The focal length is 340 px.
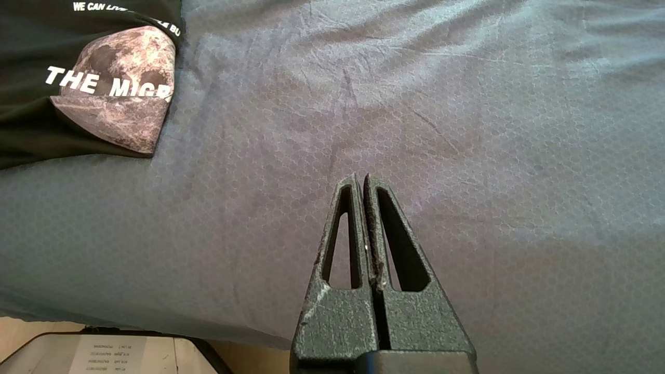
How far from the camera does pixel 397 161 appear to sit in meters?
0.27

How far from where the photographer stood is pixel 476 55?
0.31 meters

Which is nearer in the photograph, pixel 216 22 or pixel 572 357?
pixel 572 357

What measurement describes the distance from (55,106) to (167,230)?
0.445ft

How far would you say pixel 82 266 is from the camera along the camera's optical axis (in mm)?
259

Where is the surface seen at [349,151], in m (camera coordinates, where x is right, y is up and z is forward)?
(0.012, 0.030, 0.269)

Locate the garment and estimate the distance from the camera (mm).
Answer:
(78, 78), 280 mm

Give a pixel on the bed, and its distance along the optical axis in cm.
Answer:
(416, 130), 27.6 cm

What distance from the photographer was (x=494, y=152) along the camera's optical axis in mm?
275

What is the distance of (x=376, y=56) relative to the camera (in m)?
0.30

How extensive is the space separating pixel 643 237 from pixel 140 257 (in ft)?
1.27

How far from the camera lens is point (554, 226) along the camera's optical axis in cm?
25.5

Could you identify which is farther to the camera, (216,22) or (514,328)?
(216,22)

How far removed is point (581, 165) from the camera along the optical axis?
276 millimetres

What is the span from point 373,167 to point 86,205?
0.23m

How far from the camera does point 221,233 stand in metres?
0.26

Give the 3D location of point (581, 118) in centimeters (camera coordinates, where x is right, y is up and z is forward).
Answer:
(21.8, 6.2, 29.3)

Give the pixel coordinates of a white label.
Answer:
(112, 354)

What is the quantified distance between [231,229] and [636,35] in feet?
1.39
